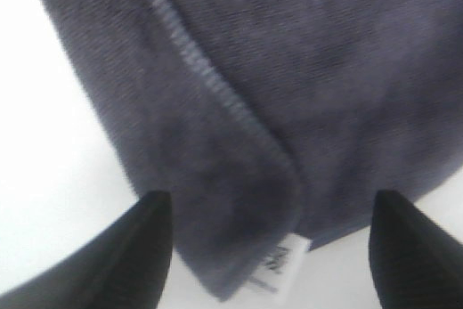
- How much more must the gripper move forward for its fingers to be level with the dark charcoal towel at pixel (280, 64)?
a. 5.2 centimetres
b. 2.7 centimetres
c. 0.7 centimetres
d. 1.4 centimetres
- a. 5.2 centimetres
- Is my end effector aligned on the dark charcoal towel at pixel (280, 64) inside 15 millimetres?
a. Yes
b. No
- b. No
